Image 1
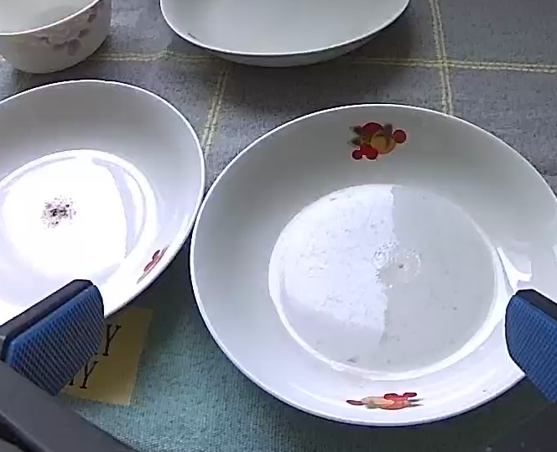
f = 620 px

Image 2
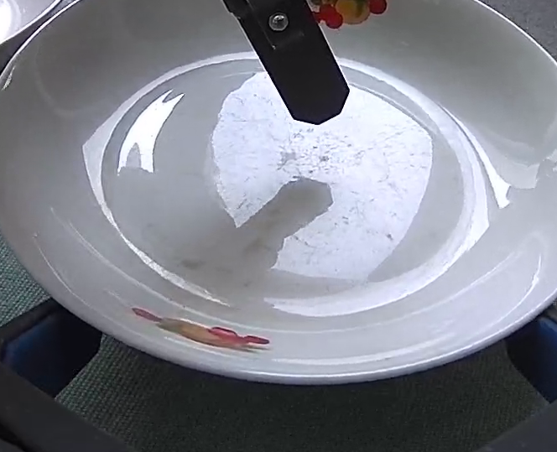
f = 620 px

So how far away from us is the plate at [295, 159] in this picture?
~17.4 centimetres
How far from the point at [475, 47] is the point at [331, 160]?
~6.2 centimetres
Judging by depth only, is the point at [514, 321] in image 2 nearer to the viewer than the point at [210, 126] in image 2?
yep
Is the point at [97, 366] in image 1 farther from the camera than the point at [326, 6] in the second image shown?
yep
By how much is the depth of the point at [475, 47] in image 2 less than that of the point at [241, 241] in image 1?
11.6 centimetres
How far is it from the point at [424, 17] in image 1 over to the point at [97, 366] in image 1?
~33.5 centimetres
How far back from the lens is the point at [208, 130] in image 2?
~17.8 centimetres
